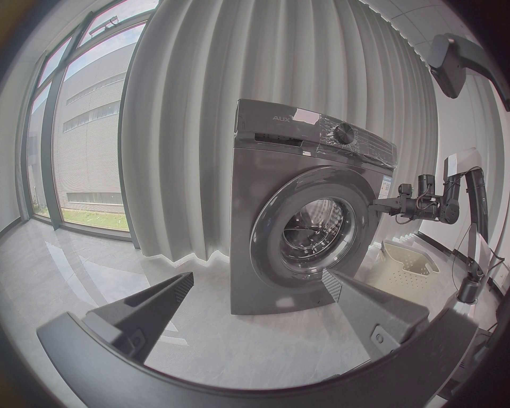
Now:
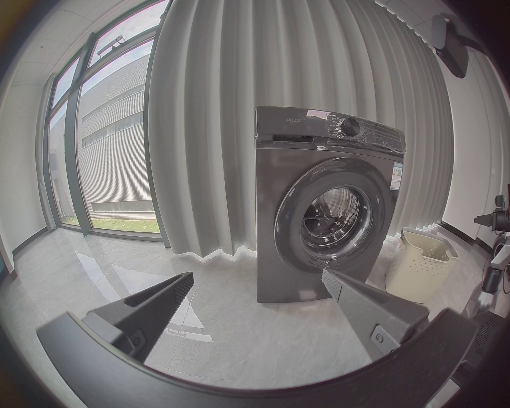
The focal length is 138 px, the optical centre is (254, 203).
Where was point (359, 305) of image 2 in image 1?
on the gripper
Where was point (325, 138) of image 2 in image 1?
[315, 143]
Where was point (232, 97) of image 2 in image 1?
[217, 90]
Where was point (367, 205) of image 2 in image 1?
[351, 218]
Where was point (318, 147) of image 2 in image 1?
[305, 153]
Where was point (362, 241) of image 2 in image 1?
[343, 255]
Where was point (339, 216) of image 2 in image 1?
[320, 225]
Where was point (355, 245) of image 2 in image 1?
[335, 258]
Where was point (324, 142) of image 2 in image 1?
[314, 148]
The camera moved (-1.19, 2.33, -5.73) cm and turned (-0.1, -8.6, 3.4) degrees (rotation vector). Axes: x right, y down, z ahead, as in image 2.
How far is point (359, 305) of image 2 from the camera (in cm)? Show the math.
Same point in image 1: it moves with the camera, so can't triangulate
Depth by eye ≈ 5.2 cm
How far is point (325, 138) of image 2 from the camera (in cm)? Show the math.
Same point in image 1: (315, 143)
Lens distortion: too large to triangulate
Depth by eye ≈ 35.2 cm
